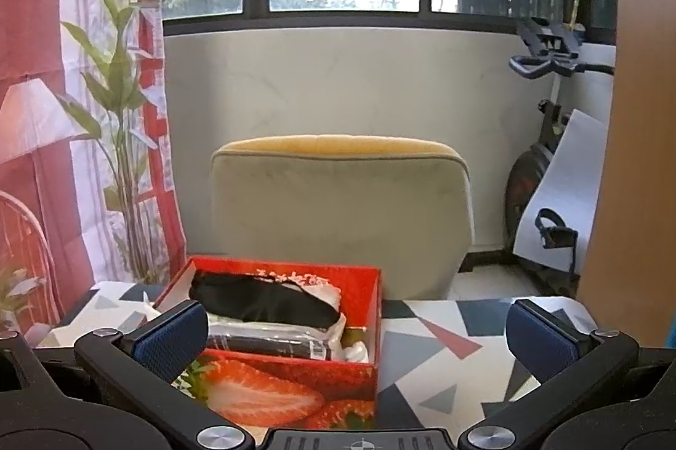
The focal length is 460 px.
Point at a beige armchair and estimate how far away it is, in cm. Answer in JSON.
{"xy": [342, 214], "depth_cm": 72.7}
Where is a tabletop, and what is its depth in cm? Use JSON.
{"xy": [440, 355], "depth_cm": 68.9}
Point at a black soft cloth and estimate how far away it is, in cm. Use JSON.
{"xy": [263, 301], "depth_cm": 64.1}
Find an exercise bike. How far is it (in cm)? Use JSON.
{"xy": [548, 111], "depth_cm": 157.1}
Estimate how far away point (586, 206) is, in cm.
134.6
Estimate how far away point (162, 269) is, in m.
1.113
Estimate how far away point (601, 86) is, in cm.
154.4
